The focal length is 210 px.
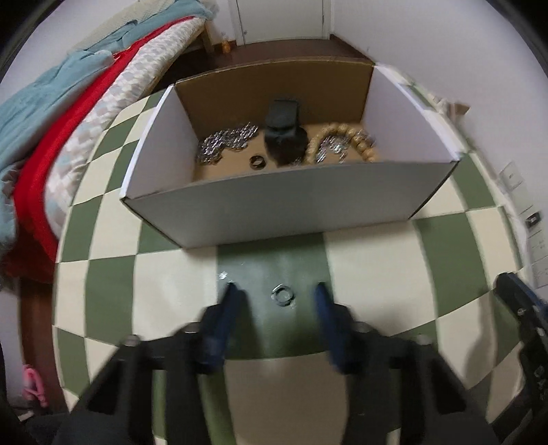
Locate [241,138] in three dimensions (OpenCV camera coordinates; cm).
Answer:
(-3.2, -8.6, 17.9)

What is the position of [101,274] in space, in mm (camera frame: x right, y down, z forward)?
(-161, 39, 141)

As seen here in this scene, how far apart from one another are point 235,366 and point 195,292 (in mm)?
57

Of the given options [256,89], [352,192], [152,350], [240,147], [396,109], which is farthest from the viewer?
[240,147]

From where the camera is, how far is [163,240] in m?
0.149

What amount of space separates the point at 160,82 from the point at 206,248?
73.71 inches

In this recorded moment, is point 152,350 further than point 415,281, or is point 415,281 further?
point 415,281

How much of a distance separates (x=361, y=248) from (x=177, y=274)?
131 mm

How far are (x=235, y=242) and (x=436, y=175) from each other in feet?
0.440

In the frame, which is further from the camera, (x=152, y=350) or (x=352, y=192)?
(x=352, y=192)

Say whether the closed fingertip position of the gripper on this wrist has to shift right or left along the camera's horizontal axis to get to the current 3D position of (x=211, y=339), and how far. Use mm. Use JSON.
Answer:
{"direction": "left", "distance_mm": 26}

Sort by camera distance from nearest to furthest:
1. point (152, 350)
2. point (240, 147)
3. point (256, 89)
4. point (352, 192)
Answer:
point (152, 350) < point (352, 192) < point (256, 89) < point (240, 147)

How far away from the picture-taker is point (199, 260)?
0.463 ft

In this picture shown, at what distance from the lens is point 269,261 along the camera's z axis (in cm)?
13.7

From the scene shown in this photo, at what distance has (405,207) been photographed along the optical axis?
12.0cm

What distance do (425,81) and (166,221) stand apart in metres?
0.452

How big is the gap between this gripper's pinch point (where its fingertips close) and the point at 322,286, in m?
0.031

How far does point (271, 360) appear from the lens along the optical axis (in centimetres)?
11.2

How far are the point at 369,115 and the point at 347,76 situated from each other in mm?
45

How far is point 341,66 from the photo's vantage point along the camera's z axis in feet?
0.419

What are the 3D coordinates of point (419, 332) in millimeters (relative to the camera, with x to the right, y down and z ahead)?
(99, 69, 108)

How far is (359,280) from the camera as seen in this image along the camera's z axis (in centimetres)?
12.7

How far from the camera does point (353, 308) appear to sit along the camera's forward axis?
121 millimetres

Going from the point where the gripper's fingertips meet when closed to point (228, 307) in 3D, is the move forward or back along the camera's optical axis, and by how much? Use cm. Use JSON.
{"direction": "back", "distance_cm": 2.8}

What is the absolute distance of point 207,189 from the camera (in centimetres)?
8.4

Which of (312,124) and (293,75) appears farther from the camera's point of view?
(312,124)

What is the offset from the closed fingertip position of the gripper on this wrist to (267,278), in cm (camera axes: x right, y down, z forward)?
(-0.5, -0.5, 0.3)
